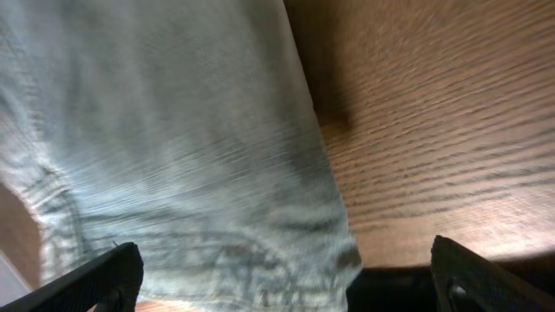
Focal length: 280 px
how far is the jeans at x=174, y=147 from pixel x=297, y=145 in real life
78 millimeters.
From where this photo was taken, how far away is the jeans at x=174, y=147?
175 millimeters.
In this picture, how far from the camera is pixel x=323, y=105?
143 millimeters.
Estimate the distance from the camera to pixel x=297, y=145.
153 millimeters.
how far away is pixel x=67, y=106 from the camera in this shot
190 millimeters.
What's the distance to pixel x=266, y=219 from the camera position?
172 millimeters.
how far away is pixel x=357, y=295 from the camera in this shot
171 millimeters.
What is the depth value of pixel x=313, y=115?
146 millimeters.
